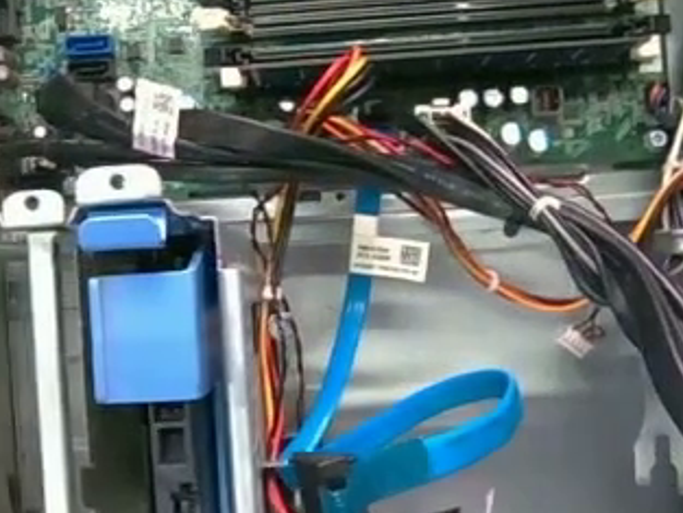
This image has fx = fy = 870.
How far is the surface at (234, 140) located from the disk at (147, 330)? No need to be exact.

~8 cm

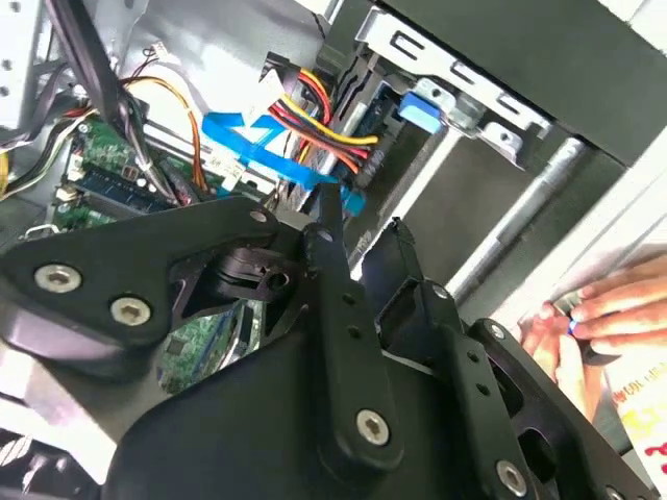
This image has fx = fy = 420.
How far is the surface at (88, 263) located from the blue handle at (425, 110)? No need to be exact.

~13 cm

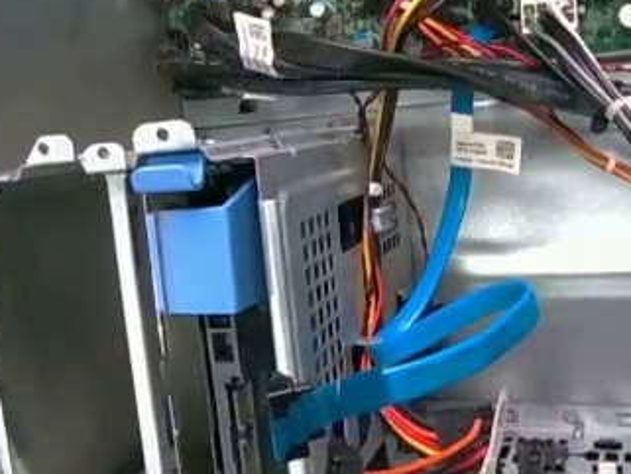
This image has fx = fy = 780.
How far is the surface at (565, 337) located from the surface at (34, 85)? No need to be exact.

~22 cm

